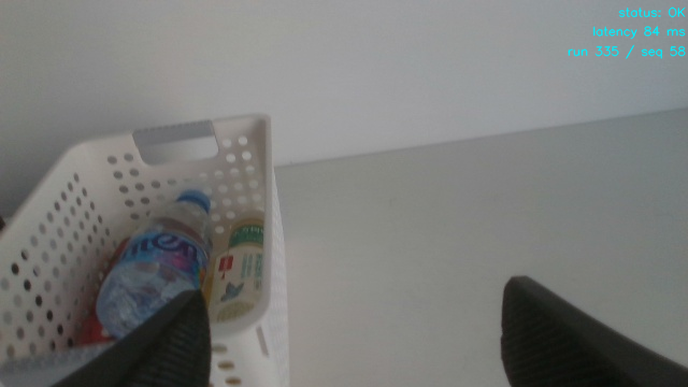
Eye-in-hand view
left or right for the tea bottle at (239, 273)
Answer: left
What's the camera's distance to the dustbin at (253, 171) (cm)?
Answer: 48.2 cm
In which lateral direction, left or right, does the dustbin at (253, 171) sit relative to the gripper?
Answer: left
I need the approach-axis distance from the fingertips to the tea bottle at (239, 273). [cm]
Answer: 23.6 cm
